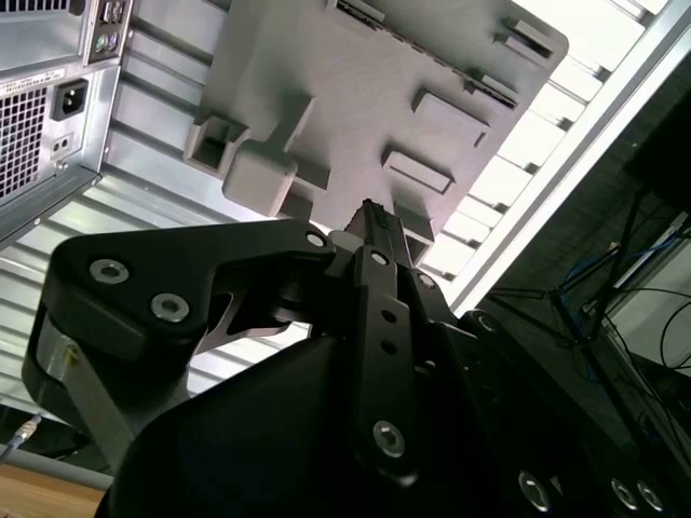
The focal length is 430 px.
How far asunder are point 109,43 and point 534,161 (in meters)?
0.319

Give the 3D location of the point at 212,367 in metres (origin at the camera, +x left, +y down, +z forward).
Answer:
(0.148, 0.125, 0.478)

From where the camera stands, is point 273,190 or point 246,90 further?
point 246,90

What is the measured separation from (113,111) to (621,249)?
126.6 cm

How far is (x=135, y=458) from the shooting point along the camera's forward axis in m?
0.054

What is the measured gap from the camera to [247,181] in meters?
0.201

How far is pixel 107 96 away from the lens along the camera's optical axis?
315 mm

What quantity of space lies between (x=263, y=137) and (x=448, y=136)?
0.465 feet

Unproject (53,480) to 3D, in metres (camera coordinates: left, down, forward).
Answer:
(0.580, 0.448, 0.842)

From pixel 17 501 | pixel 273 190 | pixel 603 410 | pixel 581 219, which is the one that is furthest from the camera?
pixel 603 410

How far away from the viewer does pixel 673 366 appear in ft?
4.581

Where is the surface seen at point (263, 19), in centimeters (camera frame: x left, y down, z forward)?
(5.5, -16.1, 28.9)

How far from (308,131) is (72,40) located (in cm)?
15.6

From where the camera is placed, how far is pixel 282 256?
0.106m

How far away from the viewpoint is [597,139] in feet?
1.070

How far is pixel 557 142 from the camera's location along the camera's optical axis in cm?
33.0

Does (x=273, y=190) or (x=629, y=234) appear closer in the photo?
(x=273, y=190)

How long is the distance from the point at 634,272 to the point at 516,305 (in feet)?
1.123

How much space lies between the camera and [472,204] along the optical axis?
361 millimetres

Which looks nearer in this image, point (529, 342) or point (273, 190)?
point (273, 190)

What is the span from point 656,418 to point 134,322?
52.45 inches

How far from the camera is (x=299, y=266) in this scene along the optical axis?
111 millimetres

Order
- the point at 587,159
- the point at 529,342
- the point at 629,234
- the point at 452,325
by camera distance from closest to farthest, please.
the point at 452,325, the point at 587,159, the point at 629,234, the point at 529,342
